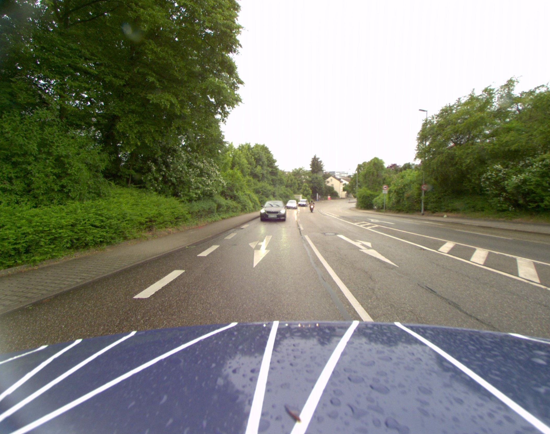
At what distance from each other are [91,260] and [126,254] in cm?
99

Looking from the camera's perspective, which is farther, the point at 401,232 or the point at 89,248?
the point at 401,232

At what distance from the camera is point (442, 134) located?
18473 millimetres

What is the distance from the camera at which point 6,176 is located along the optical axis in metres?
5.68

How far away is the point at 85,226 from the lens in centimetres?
642

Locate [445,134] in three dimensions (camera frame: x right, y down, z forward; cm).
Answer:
(1327, -649, 1802)

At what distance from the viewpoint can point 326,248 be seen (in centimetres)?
854

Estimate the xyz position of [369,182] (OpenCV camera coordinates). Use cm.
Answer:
(1959, -718, 4832)

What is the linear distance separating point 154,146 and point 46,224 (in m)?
6.99

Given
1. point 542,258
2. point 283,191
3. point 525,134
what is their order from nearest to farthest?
point 542,258, point 525,134, point 283,191

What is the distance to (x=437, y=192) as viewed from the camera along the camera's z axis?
2215 centimetres

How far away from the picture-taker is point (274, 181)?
61.7 metres

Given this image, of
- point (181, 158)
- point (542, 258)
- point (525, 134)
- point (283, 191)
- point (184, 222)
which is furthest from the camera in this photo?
point (283, 191)

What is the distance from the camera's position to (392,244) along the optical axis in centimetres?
909

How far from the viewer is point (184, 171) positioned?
12767mm

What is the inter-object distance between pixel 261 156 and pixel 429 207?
35097 millimetres

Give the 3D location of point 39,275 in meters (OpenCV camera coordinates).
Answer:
(-5.18, 1.27, 5.32)

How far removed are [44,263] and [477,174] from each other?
22.4 meters

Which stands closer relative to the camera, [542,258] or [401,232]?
[542,258]

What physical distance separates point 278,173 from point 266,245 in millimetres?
56851

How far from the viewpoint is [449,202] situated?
67.2 feet

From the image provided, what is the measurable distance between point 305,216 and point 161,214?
17364mm

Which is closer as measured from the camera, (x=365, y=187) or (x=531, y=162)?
(x=531, y=162)
